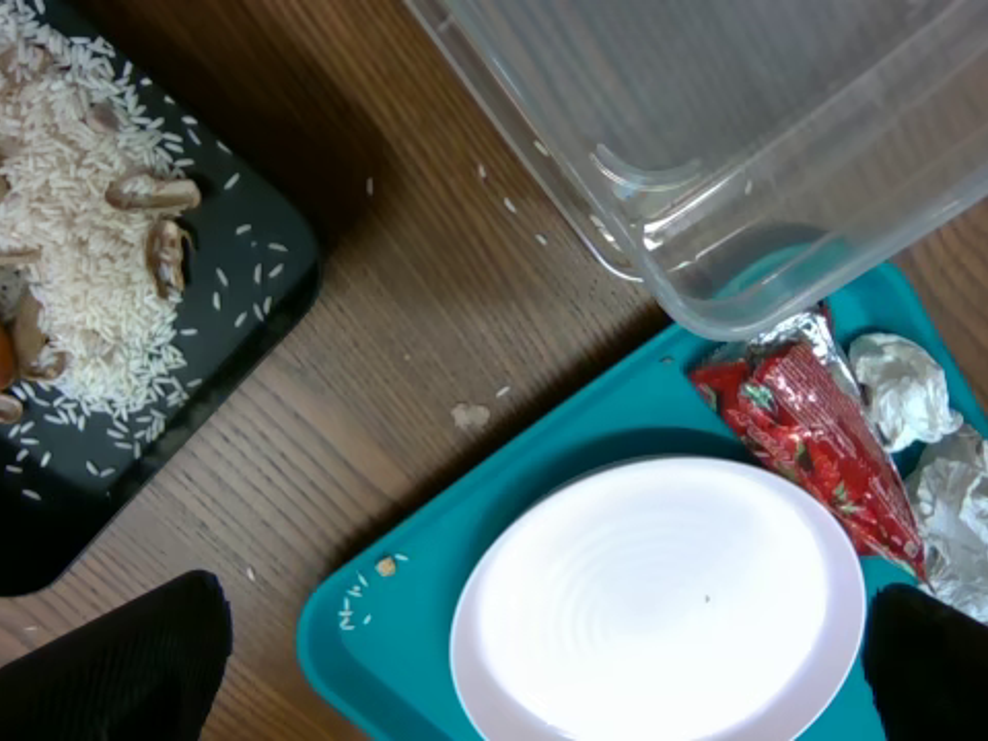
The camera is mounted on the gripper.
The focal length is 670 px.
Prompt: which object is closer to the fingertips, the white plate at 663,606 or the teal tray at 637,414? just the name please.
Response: teal tray

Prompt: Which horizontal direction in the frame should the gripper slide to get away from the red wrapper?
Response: left

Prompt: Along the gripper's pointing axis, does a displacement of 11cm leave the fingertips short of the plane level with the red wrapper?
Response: yes

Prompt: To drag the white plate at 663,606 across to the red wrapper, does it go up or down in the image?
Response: up

